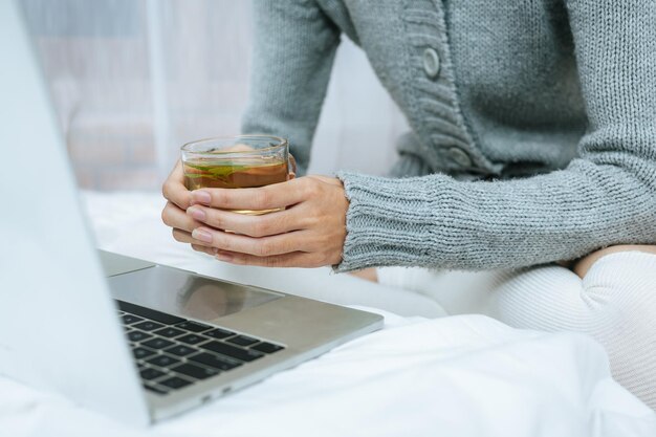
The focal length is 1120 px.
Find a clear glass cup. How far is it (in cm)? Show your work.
Pixel: (237, 162)
Opposite edges: (182, 165), (292, 161)
Size in the image = √((292 - 182)² + (165 - 161)²) = 110 px
Physical size ≈ 8.6 cm
Distance from the camera = focal length × physical size / size in the image = 1120 × 8.6 / 110 = 87.6 cm
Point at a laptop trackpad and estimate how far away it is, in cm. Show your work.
Pixel: (186, 292)
Opposite edges: (108, 282), (282, 297)
Size in the image = √((282 - 108)² + (297 - 282)²) = 175 px
Physical size ≈ 12.9 cm
Distance from the camera = focal length × physical size / size in the image = 1120 × 12.9 / 175 = 82.6 cm
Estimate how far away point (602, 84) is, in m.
0.989
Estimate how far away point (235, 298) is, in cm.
80.7
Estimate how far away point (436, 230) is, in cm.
92.6
